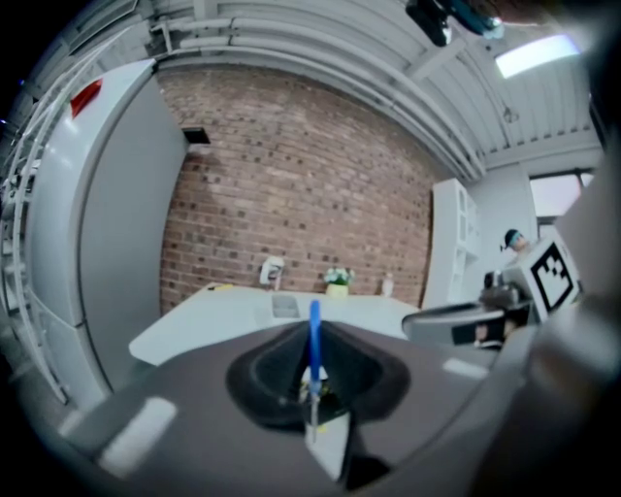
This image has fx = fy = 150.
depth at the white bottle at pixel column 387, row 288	0.98 meters
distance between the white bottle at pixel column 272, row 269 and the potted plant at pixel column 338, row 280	0.37 meters
